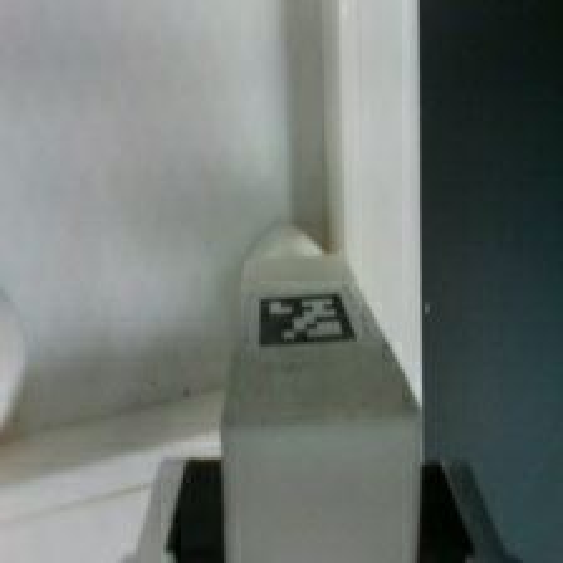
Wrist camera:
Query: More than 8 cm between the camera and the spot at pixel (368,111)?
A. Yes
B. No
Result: A
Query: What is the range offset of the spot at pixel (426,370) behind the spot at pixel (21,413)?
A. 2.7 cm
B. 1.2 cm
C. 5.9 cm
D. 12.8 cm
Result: A
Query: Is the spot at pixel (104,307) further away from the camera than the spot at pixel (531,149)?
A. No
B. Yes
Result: A
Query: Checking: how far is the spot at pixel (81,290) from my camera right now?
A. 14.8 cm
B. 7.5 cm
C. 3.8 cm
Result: A
